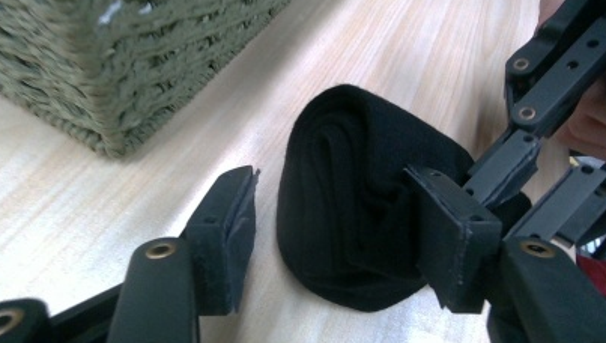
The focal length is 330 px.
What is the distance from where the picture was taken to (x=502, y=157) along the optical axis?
0.115m

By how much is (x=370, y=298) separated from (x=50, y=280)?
10.3 cm

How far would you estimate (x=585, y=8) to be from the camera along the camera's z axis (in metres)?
0.122

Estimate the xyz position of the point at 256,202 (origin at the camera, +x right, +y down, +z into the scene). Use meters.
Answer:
(-0.019, 0.012, 0.129)

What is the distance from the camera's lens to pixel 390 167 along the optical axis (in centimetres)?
9.0

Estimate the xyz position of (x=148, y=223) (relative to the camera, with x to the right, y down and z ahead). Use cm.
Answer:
(-5.4, 1.8, 11.3)

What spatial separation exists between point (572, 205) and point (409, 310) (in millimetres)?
66

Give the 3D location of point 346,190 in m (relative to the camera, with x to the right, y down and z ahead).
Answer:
(0.013, 0.005, 0.094)

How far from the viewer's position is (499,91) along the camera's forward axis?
0.221 m

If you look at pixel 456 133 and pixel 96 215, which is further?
pixel 456 133

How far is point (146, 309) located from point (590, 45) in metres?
0.166

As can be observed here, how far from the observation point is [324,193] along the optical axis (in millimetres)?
94

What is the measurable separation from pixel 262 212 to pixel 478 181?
78mm

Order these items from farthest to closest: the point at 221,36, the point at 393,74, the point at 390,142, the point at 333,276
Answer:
the point at 393,74
the point at 221,36
the point at 333,276
the point at 390,142

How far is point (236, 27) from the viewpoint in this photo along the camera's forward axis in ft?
0.481

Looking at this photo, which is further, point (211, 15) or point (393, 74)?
point (393, 74)

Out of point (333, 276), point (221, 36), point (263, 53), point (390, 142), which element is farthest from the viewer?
point (263, 53)

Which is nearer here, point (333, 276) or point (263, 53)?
point (333, 276)

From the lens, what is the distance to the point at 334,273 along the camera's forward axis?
111 mm

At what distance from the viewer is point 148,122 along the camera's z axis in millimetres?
120

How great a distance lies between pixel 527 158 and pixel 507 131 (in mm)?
12

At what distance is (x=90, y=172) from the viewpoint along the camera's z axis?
0.115 meters

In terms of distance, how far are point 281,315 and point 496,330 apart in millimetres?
68
